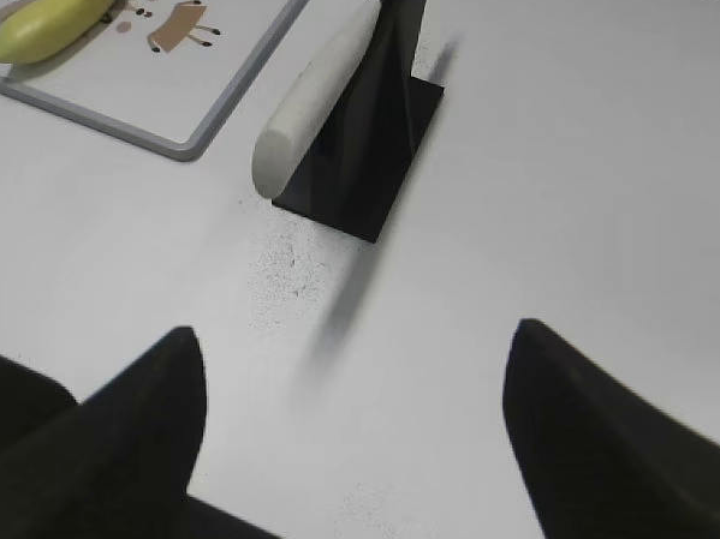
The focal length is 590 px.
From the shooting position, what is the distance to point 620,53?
499mm

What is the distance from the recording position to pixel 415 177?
426 millimetres

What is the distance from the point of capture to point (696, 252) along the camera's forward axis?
1.355ft

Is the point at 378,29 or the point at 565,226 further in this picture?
the point at 565,226

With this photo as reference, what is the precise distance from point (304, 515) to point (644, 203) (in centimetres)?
31.6

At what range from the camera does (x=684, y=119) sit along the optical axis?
47.0 cm

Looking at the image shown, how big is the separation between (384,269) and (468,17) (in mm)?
260

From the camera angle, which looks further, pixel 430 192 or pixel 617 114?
pixel 617 114

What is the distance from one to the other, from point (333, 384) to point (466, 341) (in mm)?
88

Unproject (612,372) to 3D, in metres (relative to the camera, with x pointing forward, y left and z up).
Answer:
(0.369, -0.157, -0.064)

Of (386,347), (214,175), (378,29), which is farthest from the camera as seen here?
(214,175)

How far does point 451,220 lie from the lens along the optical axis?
0.412 metres

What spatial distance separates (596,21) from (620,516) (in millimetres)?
536

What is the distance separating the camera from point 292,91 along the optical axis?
265 mm

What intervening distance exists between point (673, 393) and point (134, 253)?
34.9 cm

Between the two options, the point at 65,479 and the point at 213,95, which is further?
the point at 213,95

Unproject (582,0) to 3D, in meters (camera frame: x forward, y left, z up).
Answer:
(0.527, -0.201, 0.243)

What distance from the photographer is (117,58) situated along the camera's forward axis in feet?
1.469

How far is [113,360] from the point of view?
35.1cm

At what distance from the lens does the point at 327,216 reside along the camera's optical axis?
391 millimetres

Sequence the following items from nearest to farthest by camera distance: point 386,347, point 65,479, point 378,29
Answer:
1. point 65,479
2. point 378,29
3. point 386,347

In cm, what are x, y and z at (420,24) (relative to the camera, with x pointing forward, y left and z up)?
(41.0, -4.2, 17.2)

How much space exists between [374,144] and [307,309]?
0.128m
